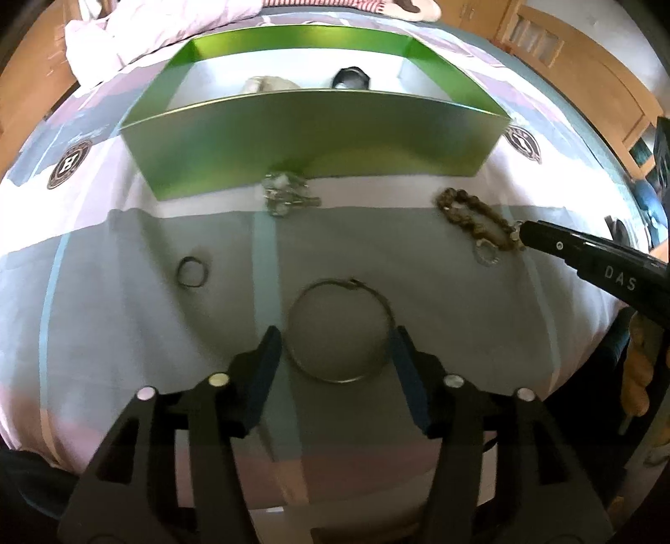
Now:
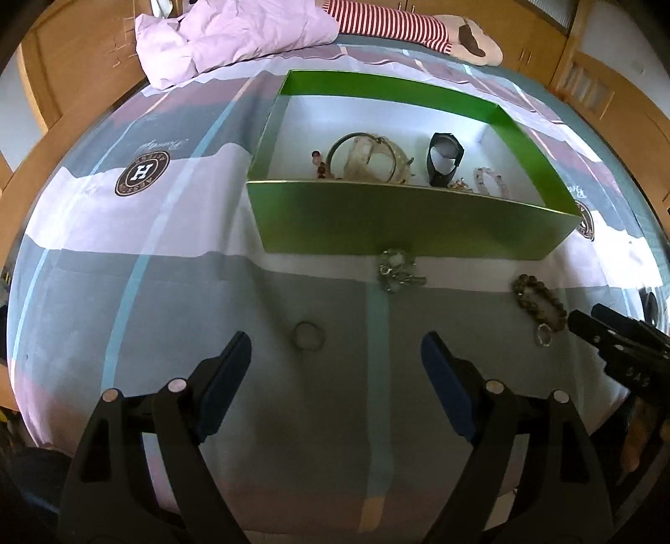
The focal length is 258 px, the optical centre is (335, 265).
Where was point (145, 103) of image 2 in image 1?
[76, 103]
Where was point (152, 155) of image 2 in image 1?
[77, 146]
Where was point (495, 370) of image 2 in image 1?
[426, 294]
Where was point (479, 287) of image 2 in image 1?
[392, 203]
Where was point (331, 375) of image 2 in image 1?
[216, 311]
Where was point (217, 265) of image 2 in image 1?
[114, 220]
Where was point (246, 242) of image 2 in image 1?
[141, 195]
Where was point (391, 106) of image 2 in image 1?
[295, 53]
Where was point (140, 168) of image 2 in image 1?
[68, 160]
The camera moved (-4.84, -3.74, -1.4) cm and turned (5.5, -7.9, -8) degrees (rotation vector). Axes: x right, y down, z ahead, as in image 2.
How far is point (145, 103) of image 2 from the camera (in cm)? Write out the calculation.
In image 1: (76, 103)
Lens distortion: too large to triangulate
Depth by eye: about 34.3 cm
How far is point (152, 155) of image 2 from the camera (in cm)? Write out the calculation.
In image 1: (77, 146)
Lens distortion: too large to triangulate
Depth by eye: about 24.9 cm
